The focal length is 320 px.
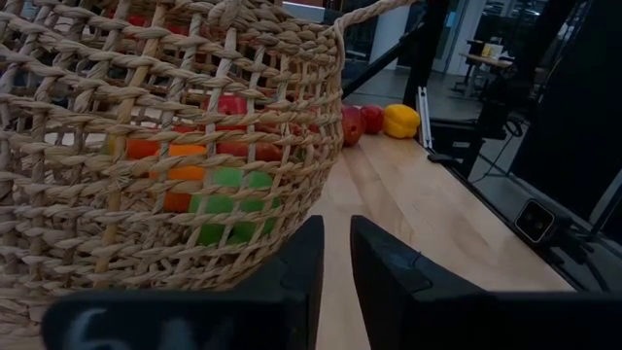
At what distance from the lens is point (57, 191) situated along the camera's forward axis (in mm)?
98

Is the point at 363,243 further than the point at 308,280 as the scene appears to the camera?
Yes

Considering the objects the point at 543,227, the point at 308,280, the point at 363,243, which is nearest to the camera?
the point at 308,280

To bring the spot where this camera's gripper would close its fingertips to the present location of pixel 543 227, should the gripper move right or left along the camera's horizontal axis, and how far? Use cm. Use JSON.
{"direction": "right", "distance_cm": 26.2}

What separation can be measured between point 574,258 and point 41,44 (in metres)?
0.464

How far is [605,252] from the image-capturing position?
0.346 meters

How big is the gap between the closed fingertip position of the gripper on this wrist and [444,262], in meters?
0.284

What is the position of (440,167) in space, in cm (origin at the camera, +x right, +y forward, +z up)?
(23.9, 59.0, 2.1)

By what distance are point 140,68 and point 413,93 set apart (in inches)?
29.19

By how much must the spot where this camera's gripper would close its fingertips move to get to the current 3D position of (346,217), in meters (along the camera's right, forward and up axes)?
(0.032, 0.295, -0.030)

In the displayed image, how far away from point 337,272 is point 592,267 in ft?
0.885

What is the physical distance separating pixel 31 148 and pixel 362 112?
2.010 ft

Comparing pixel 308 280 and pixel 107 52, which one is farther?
pixel 107 52

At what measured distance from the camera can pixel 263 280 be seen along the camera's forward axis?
0.063 m

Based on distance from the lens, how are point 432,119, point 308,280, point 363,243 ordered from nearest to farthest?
point 308,280, point 363,243, point 432,119

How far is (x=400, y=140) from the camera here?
701mm

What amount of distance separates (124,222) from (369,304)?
80 mm

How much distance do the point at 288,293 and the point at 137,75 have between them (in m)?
0.081

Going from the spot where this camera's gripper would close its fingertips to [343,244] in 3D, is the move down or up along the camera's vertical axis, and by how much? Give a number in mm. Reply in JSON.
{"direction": "down", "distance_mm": 55}

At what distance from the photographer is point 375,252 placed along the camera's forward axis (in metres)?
0.079

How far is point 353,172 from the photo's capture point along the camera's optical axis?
0.526 m

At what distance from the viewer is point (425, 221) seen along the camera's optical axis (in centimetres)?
42.0

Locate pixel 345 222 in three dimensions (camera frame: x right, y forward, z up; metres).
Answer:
(0.040, 0.395, -0.054)

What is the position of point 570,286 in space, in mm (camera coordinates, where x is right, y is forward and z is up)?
(271, 329, -114)

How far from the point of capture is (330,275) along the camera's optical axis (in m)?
0.310

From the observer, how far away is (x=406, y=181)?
52.0cm
